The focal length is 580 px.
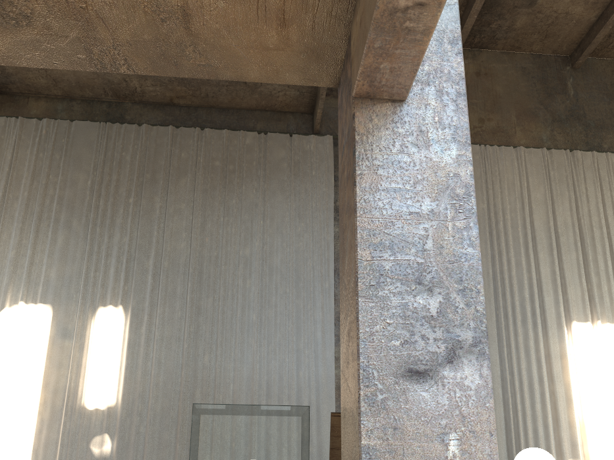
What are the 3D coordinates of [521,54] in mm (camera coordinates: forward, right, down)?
(15333, 5422, -4384)

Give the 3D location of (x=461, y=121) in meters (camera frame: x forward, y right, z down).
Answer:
(3.67, 0.95, -0.66)

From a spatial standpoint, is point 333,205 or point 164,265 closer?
point 164,265

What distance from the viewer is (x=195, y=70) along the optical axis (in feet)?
14.0

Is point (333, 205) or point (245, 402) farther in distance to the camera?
point (333, 205)

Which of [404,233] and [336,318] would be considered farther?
[336,318]

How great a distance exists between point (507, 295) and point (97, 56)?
1033 centimetres

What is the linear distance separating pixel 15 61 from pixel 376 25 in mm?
2613

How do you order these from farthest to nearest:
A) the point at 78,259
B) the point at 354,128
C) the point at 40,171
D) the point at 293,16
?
1. the point at 40,171
2. the point at 78,259
3. the point at 293,16
4. the point at 354,128

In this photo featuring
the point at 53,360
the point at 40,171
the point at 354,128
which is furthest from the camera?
the point at 40,171

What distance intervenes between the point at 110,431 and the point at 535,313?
8966 millimetres

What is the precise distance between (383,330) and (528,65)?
14.0 metres

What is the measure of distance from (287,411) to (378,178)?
46846 millimetres

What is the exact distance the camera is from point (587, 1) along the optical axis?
13885 mm

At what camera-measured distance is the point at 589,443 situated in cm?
1114

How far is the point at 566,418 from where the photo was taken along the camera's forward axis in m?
11.4

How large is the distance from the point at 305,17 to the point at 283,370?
8.47 meters

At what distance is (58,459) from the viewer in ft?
33.3

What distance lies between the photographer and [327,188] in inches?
514

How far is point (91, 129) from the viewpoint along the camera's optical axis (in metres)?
13.1

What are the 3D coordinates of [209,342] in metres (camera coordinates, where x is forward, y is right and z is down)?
(11.33, -1.93, 2.24)

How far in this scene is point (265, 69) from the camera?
13.9 feet

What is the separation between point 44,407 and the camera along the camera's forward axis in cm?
1056
